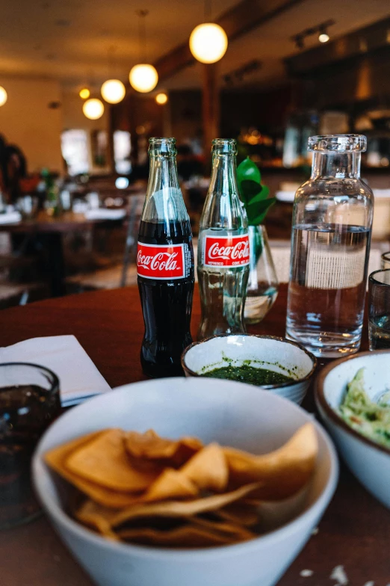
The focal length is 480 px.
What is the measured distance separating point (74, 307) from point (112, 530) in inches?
31.3

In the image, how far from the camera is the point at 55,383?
0.48 m

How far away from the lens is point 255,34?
6625 mm

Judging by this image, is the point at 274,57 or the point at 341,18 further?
the point at 274,57

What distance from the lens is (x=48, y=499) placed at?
1.07 ft

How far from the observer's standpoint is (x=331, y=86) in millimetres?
8141

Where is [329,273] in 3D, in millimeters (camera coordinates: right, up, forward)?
(232, 33, 825)

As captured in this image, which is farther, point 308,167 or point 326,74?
point 326,74

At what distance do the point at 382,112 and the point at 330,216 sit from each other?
793cm

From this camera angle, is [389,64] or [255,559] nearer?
[255,559]

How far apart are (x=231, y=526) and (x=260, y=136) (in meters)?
12.5

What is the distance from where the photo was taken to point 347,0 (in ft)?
16.7

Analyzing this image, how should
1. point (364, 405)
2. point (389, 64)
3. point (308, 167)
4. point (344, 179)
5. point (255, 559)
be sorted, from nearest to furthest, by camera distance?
point (255, 559)
point (364, 405)
point (344, 179)
point (308, 167)
point (389, 64)

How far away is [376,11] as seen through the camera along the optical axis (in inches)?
218

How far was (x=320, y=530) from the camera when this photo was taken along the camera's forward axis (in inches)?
17.3

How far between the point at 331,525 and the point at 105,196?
4327 millimetres

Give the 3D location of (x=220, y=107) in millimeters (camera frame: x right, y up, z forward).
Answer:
(667, 4804, 12414)

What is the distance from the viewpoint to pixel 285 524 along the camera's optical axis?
37 cm

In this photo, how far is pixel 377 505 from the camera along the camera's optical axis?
0.47 m

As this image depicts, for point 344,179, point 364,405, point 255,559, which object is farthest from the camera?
point 344,179

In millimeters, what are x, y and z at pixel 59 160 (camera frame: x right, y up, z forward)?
(-3303, 3231, 11688)

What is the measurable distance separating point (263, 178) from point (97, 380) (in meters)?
6.74

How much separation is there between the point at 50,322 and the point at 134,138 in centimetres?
1177
